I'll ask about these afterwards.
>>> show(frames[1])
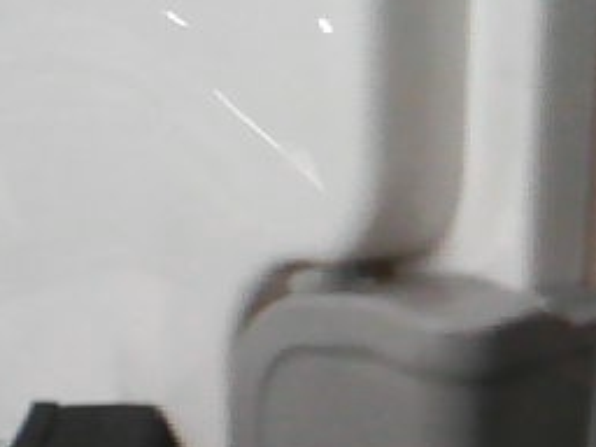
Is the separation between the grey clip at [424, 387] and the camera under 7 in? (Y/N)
Y.
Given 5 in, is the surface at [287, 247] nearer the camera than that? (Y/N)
Y.
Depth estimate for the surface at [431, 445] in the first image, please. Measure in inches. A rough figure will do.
3
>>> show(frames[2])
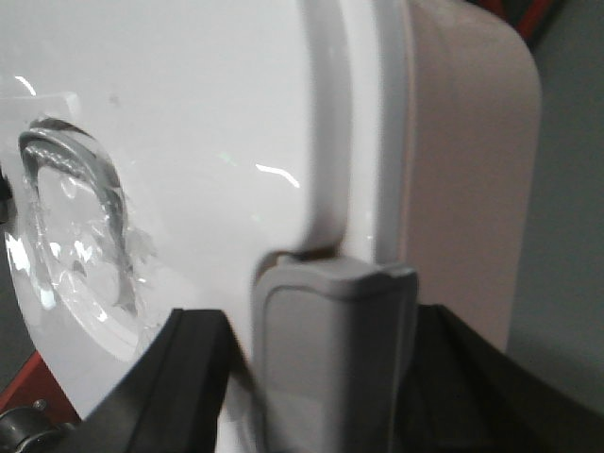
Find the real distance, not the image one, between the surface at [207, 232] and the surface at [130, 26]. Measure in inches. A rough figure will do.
2
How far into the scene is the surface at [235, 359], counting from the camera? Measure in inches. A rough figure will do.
4
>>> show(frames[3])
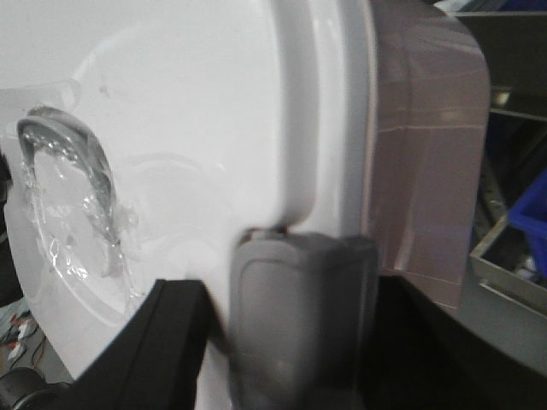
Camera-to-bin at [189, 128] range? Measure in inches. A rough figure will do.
4
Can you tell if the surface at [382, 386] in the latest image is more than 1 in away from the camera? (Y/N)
Y.
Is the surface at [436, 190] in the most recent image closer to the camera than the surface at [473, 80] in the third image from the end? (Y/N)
N.
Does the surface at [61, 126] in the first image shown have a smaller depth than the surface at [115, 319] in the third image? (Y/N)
Y.
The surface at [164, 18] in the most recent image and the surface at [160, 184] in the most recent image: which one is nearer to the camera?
surface at [164, 18] in the most recent image
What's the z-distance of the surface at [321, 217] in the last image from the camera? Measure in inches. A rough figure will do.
3
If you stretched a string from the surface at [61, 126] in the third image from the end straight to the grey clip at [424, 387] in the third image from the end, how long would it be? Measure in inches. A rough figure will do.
2
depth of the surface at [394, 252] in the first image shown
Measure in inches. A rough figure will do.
4
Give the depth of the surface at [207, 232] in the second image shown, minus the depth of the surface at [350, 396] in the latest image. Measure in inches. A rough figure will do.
1
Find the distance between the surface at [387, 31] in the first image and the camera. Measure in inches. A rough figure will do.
3
